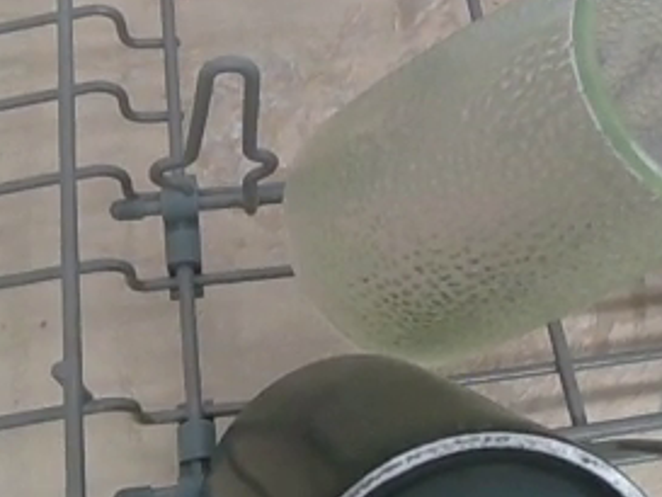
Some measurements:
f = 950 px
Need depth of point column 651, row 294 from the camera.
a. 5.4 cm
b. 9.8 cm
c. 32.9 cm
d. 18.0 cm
c.
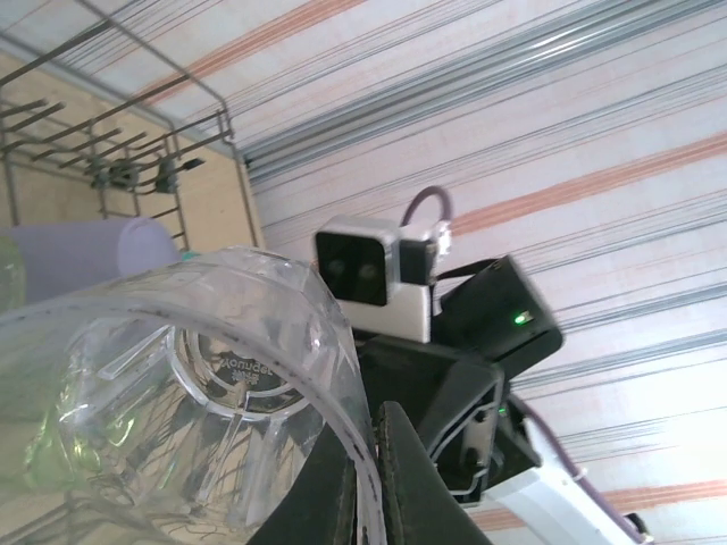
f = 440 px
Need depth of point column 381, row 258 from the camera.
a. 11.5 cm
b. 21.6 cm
b.
